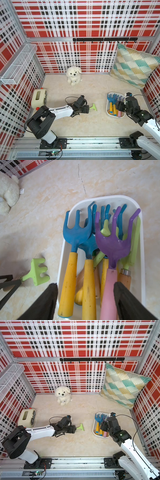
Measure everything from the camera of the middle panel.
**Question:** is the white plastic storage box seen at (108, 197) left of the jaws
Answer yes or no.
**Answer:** No

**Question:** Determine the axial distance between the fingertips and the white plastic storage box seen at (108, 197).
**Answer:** ~6.3 inches

